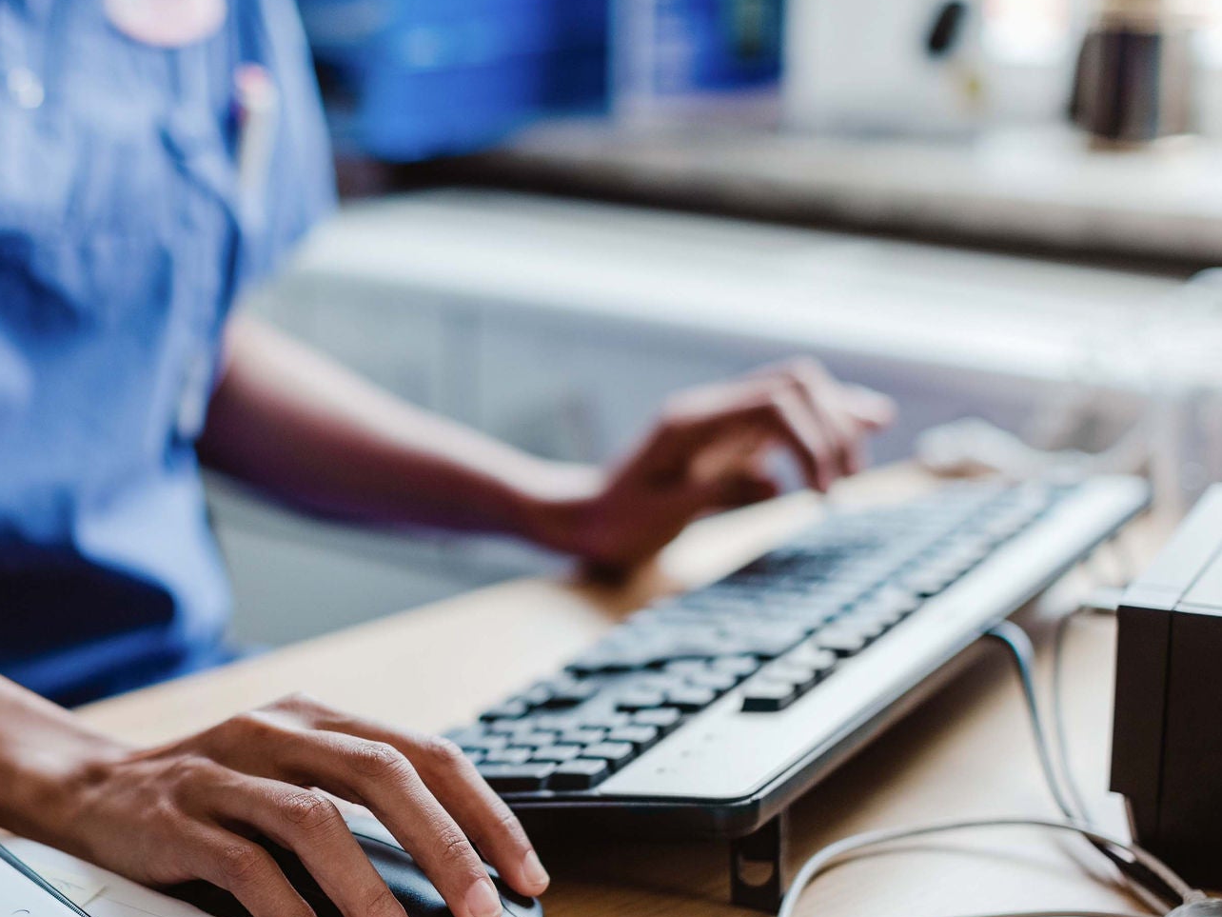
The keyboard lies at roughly 1.06 m from the camera.
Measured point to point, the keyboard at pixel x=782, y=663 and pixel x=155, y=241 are 0.45 m apart.
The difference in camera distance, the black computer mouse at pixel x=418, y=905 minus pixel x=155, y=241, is -0.47 m.
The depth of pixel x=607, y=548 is 1.38 m.
